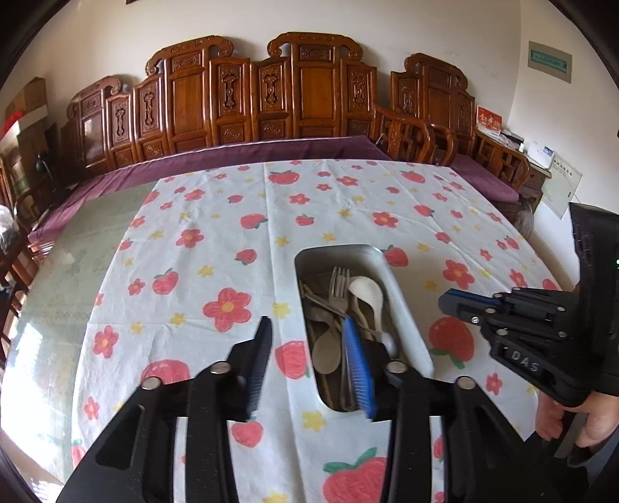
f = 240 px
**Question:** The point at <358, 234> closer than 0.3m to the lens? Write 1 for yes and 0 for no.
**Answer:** 0

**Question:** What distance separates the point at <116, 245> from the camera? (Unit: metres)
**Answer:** Roughly 0.393m

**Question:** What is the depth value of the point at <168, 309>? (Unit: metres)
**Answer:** Roughly 0.300m

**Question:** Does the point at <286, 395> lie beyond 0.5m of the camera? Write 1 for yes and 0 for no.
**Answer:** 0

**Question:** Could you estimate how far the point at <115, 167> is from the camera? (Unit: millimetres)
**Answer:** Roughly 1014mm

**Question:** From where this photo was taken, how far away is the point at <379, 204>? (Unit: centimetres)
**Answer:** Roughly 50.8cm

